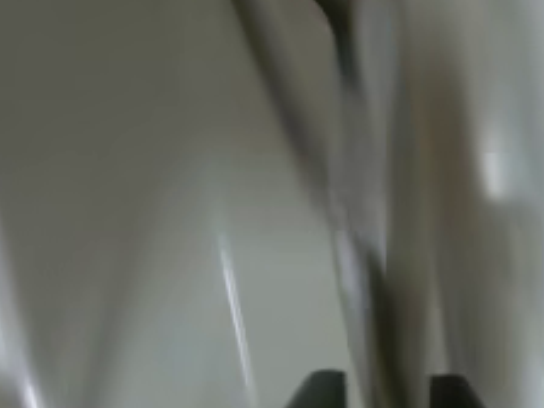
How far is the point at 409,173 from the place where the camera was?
0.477 feet

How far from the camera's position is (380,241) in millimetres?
154

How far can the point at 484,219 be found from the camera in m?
0.141

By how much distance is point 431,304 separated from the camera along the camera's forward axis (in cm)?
15.2

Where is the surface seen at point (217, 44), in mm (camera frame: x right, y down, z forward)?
(-11, -32, 160)

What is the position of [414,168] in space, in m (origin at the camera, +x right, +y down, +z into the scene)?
(0.027, -0.007, 0.145)

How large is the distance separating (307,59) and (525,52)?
4.2 centimetres

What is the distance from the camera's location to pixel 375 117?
0.477 feet

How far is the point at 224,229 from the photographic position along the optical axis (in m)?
0.172

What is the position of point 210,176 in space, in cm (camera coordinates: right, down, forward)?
(-1.2, -0.6, 16.9)

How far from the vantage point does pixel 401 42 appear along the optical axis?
138 mm

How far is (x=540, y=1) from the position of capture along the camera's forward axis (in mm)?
122

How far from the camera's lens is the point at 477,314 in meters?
0.147
